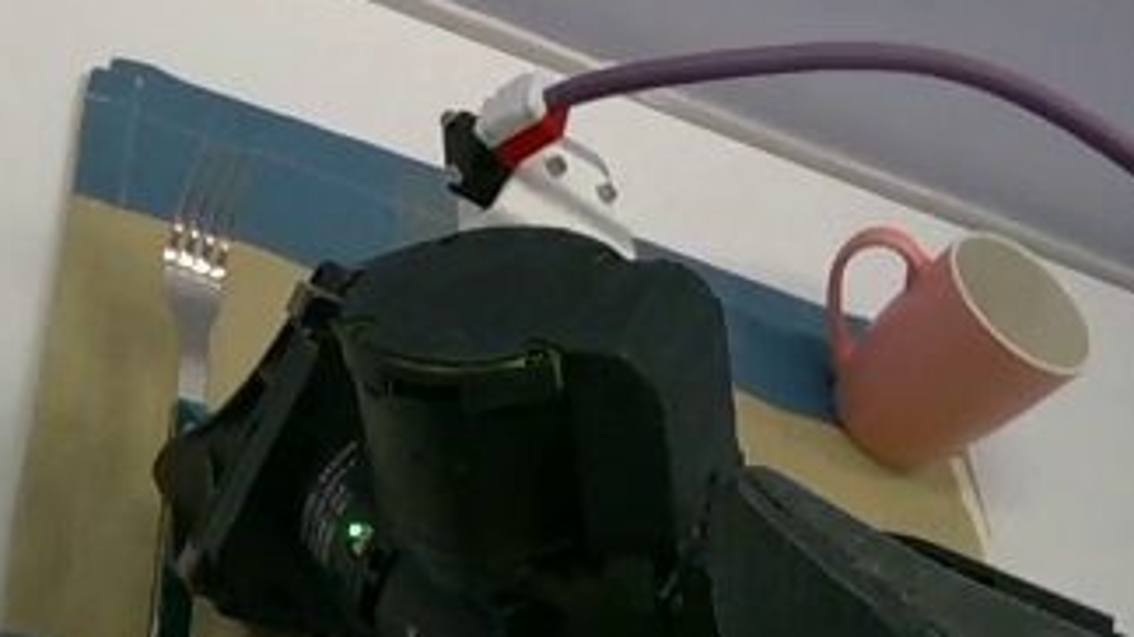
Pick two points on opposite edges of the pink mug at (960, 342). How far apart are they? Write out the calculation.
Physical size ≈ 9.5 cm
Edge pixels: (950, 248), (971, 443)
Size in pixels = √((971 - 950)² + (443 - 248)²) = 196 px
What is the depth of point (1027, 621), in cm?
9.8
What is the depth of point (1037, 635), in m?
0.10
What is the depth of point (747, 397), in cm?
65.8
